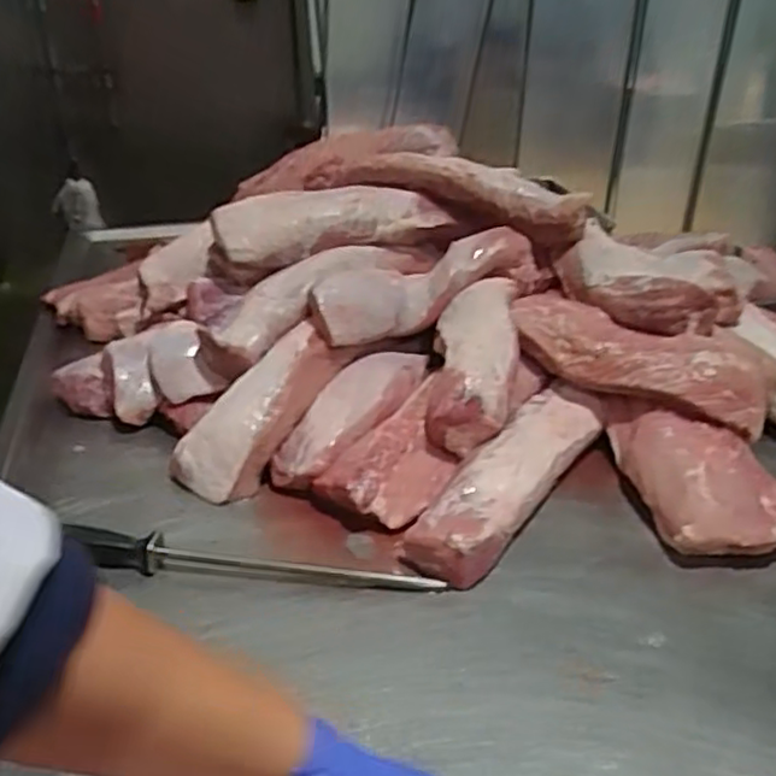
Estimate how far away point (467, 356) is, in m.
0.999
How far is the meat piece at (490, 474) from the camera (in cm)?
93.8
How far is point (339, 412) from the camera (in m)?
0.989
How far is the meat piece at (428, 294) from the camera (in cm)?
111.6
